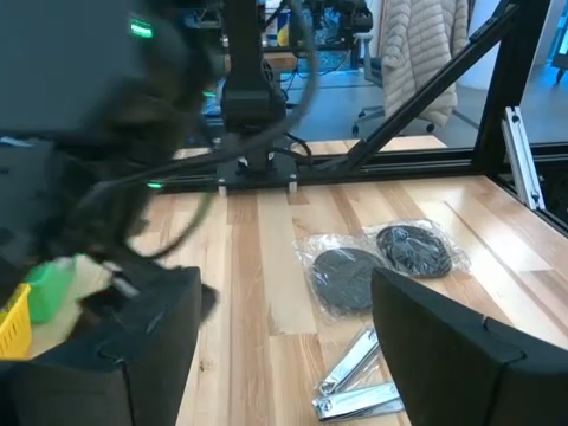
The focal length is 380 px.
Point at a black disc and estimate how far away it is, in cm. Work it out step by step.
Position in the image: (413, 250)
Edge pixels: (379, 247), (449, 255)
Apparent size = √((449 - 379)² + (255 - 247)²) = 70 px
Real size ≈ 7.4 cm
Distance = focal length · real size / apparent size = 380 · 7.4 / 70 = 40.2 cm
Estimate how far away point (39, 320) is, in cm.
36.4
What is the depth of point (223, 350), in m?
0.334
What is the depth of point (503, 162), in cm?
58.3
